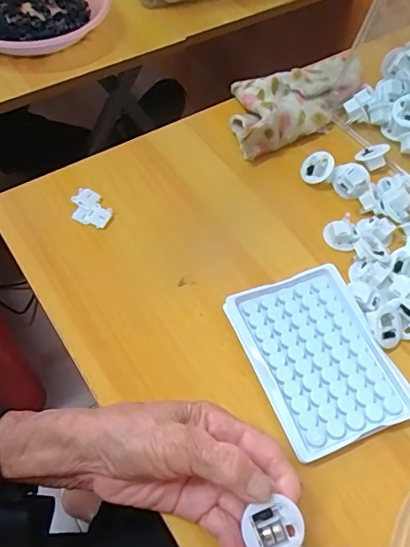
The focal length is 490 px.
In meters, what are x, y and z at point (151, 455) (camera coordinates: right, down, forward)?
(-0.030, 0.100, 0.274)

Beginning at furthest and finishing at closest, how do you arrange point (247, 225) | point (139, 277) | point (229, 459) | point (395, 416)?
point (247, 225) → point (139, 277) → point (395, 416) → point (229, 459)

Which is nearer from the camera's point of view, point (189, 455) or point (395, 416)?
point (189, 455)

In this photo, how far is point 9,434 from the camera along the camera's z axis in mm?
296

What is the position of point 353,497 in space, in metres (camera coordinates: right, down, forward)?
(0.098, 0.148, 0.340)

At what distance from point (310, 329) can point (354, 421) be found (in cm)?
7.1

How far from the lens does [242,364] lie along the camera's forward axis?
0.373 meters

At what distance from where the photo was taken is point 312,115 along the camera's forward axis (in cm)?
48.7

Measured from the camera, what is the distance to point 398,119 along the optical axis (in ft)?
1.585

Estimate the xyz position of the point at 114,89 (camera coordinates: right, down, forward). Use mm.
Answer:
(-139, -281, 739)

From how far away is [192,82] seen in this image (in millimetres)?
939

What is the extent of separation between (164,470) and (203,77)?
32.76 inches

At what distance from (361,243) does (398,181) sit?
0.080 metres

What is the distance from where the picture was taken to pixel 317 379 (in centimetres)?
36.2

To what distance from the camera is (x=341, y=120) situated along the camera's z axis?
1.683ft

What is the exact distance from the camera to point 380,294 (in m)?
0.400

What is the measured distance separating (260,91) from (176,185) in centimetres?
14.0

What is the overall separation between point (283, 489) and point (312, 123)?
1.125ft

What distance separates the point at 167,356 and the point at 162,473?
0.109 meters

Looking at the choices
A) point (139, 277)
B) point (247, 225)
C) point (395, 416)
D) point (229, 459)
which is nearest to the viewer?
point (229, 459)

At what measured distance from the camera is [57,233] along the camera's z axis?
403 mm

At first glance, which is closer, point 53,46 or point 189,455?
point 189,455
